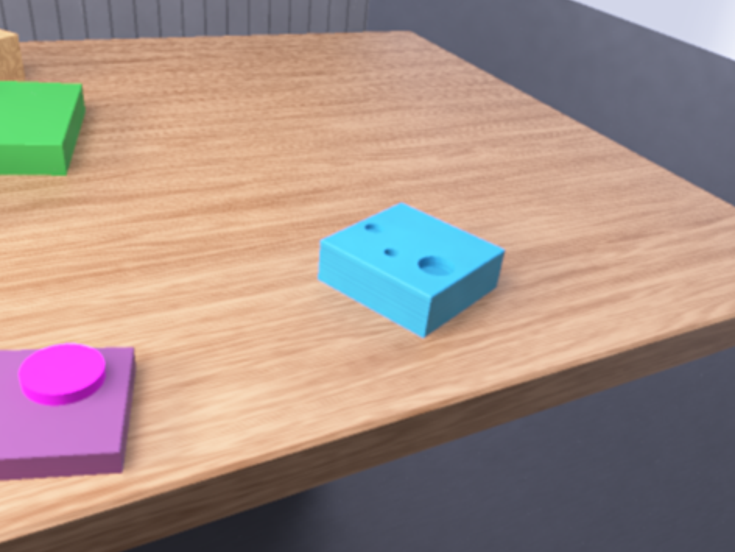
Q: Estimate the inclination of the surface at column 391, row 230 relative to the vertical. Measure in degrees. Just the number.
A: 89
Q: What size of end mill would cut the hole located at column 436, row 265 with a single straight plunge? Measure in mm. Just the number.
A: 20
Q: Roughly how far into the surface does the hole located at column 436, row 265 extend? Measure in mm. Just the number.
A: 7
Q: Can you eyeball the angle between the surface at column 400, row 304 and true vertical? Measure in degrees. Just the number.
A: 0
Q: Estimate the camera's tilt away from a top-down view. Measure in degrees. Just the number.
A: 58
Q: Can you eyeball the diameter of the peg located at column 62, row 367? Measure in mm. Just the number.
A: 32
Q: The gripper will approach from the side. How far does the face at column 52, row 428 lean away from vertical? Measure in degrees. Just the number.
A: 90
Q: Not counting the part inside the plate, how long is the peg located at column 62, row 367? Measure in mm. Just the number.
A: 6
